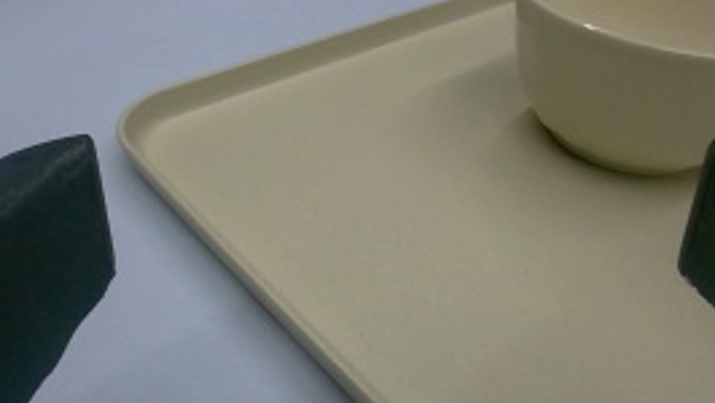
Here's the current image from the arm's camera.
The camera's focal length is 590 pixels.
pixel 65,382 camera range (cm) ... 16
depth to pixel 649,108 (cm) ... 21
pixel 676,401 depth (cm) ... 17
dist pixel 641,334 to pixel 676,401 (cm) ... 2
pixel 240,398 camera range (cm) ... 16
